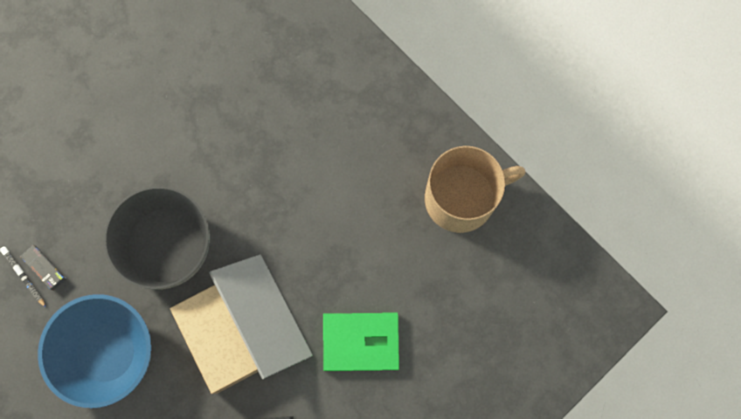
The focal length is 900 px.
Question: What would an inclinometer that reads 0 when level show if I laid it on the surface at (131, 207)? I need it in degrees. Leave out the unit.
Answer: 78

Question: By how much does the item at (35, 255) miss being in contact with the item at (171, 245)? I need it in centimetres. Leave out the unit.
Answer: 7.7

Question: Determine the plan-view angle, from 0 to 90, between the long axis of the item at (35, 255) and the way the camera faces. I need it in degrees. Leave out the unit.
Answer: 46

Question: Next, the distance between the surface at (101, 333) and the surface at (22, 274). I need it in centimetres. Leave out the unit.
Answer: 12.9

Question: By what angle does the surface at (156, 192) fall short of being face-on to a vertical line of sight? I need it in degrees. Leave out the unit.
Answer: 81

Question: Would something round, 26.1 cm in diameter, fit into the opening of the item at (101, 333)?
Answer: No.

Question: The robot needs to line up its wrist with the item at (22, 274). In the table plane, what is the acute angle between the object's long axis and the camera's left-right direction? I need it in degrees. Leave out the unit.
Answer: 51

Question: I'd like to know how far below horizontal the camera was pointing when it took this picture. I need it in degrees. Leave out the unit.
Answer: 78

